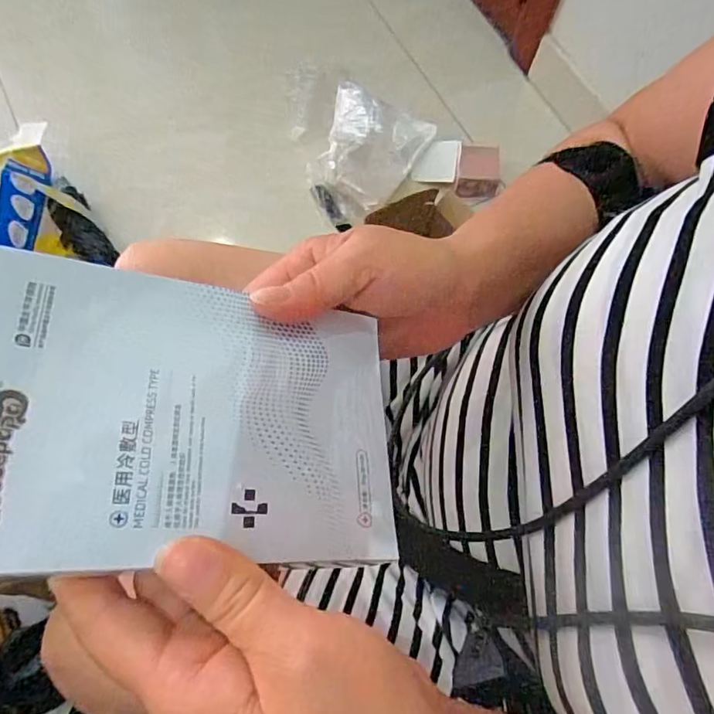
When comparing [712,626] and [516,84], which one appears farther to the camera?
[516,84]

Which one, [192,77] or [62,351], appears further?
[192,77]

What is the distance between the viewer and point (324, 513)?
0.672 ft

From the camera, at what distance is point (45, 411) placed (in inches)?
7.03

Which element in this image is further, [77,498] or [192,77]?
[192,77]

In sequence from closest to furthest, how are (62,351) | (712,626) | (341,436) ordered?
(712,626), (62,351), (341,436)

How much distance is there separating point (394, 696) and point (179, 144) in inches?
41.57

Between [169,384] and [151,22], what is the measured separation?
1425 millimetres

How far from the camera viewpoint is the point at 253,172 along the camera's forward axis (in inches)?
39.10

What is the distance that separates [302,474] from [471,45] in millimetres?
1175

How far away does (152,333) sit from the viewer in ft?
0.681

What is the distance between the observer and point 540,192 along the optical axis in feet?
1.007

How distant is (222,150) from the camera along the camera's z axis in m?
1.011

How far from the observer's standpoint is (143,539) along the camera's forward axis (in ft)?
0.568

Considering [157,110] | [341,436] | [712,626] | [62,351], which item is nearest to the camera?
[712,626]

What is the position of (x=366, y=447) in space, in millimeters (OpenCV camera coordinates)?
(4, 40, 226)

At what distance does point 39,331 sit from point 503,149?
3.101ft

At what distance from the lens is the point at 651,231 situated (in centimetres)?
22.5

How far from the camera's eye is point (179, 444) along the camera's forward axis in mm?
191

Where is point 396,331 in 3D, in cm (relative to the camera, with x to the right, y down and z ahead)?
(2.1, -1.3, 27.6)

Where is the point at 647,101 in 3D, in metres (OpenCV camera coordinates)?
(0.180, -0.158, 0.319)

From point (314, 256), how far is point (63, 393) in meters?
0.124

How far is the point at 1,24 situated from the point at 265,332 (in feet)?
4.356
